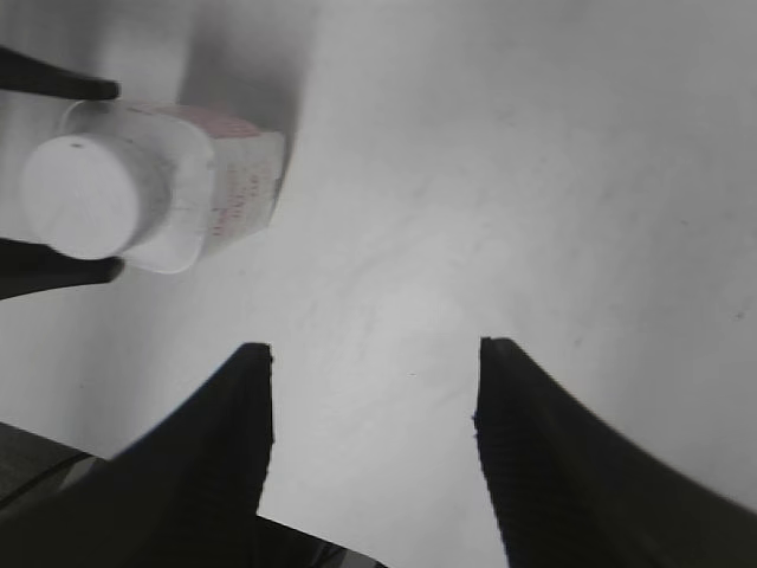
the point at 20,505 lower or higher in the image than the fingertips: lower
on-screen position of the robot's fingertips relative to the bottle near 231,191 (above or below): below
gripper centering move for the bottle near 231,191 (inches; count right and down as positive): (-2.3, 0.0)
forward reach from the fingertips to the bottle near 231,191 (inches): 5.3
